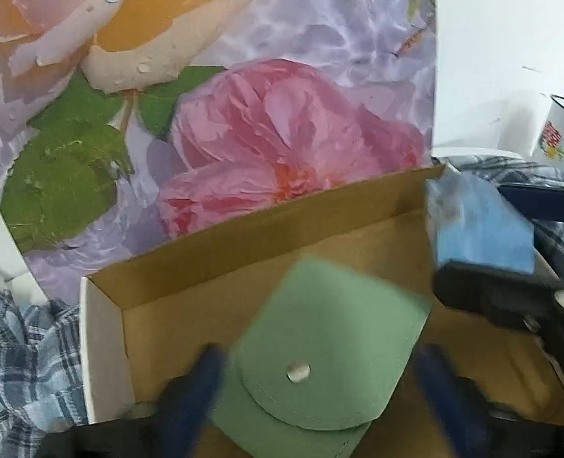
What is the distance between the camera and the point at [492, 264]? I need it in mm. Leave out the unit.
95

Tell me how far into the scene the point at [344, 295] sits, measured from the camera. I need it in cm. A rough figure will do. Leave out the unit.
14

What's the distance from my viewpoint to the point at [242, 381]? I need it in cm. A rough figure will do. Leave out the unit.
12

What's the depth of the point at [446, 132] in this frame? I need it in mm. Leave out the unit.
314

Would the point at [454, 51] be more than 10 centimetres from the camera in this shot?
yes

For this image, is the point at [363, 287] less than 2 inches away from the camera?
no

